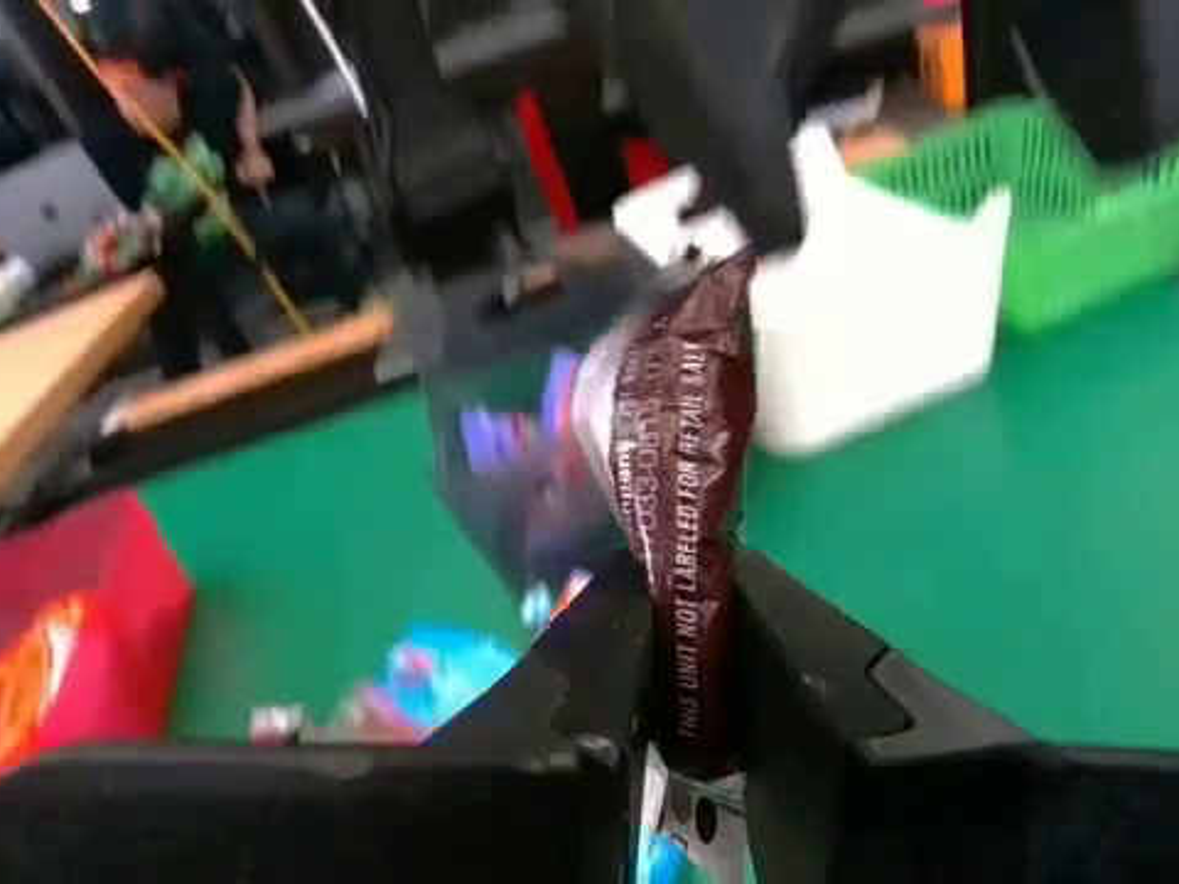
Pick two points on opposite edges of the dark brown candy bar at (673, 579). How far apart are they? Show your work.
Real span ≈ 5.4 cm
Endpoints: (664, 745), (691, 280)
Span in the image = √((691 − 664)² + (745 − 280)²) = 466 px
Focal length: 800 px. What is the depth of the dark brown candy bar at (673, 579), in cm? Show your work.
Depth = focal length × real span / span in the image = 800 × 5.4 / 466 = 9.3 cm
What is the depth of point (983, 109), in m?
0.49
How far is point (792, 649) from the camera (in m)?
0.07
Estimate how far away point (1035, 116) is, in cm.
45.0
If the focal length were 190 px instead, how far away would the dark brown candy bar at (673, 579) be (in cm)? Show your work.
Depth = focal length × real span / span in the image = 190 × 5.4 / 466 = 2.2 cm
